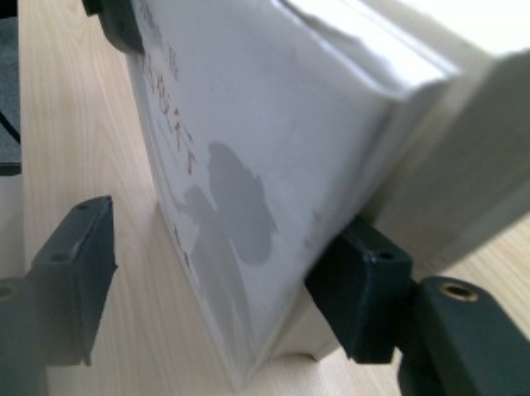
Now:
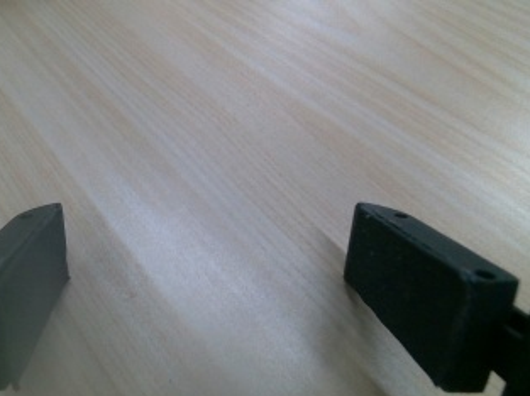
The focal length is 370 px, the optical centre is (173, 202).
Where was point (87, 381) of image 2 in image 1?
out of view
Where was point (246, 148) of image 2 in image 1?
[309, 368]
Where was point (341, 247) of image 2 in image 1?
out of view
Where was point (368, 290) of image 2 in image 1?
on the gripper
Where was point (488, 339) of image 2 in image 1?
on the gripper
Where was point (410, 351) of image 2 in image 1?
on the gripper
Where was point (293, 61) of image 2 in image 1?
hidden
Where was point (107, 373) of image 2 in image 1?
out of view
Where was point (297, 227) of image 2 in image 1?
out of view
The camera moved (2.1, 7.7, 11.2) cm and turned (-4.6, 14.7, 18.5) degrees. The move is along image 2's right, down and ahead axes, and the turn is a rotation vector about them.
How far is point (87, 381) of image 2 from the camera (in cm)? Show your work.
Same point in image 1: out of view, so can't triangulate
Depth ≈ 9.1 cm
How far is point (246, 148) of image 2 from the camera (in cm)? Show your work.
Same point in image 1: (309, 368)
Lens distortion: small
Corrected for the turn = (309, 368) rotated by (4.6, -14.7, -18.5) degrees = (244, 292)
Disparity in y = 292 - 148 = 144 px
Pixels from centre = 292 - 202 = 90 px
Depth = (focal length * move down - pixels from centre * move ahead) / disparity = (370 * 7.7 - 90 * 11.2) / 144 = (2849 - 1008) / 144 = 1841 / 144 = 12.8 cm
